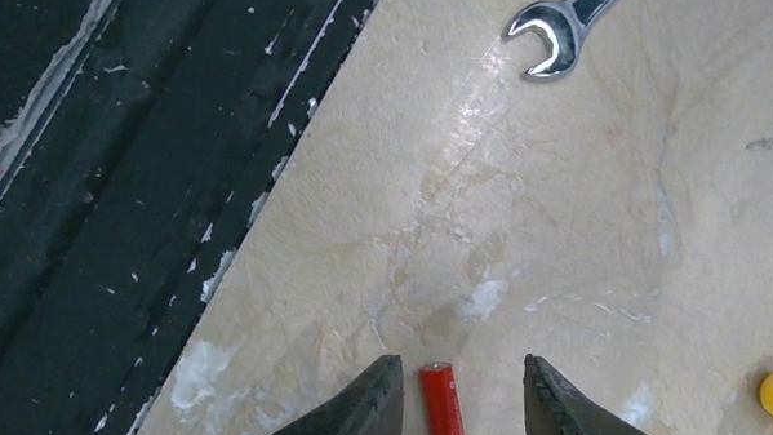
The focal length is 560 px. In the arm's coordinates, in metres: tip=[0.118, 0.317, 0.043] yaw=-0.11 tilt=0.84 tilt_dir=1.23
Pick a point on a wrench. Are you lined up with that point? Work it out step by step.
Wrench: pixel (562, 21)
Spot straight below the gripper: (441, 353)
Gap right in the image ≈ 0.038 m
Gap up in the image ≈ 0.108 m
Image right, in the arm's axes = (cos(yaw), sin(yaw)) = (cos(-0.11), sin(-0.11)) = (0.994, -0.110)
Image up, in the arm's axes = (-sin(yaw), cos(yaw)) = (0.110, 0.994)
Move = gap right × image right + gap up × image up = 0.038 × (0.994, -0.110) + 0.108 × (0.110, 0.994) = (0.050, 0.103) m
Goal = tip + move = (0.118, 0.317) + (0.050, 0.103) = (0.168, 0.420) m
Length of the move = √(0.050² + 0.103²) = 0.114 m
Lined up (within 0.02 m)? 0.114 ≥ 0.02, so no
